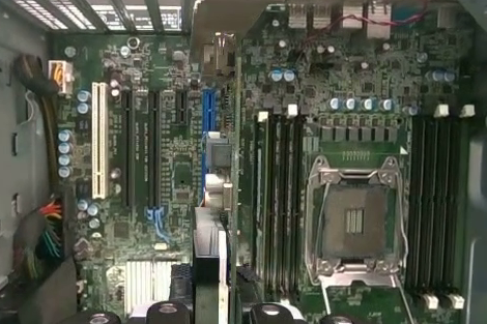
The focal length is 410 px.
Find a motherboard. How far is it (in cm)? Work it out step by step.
Position in the image: (333, 125)
Edge pixels: (59, 170), (463, 181)
Span in the image = sqrt((463 - 59)^2 + (181 - 170)^2) = 404 px
Actual span ≈ 31.5 cm
Distance = focal length * actual span / span in the image = 410 * 31.5 / 404 = 32.0 cm
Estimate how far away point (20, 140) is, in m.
0.26
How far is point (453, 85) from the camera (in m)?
0.32
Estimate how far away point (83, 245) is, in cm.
31.5
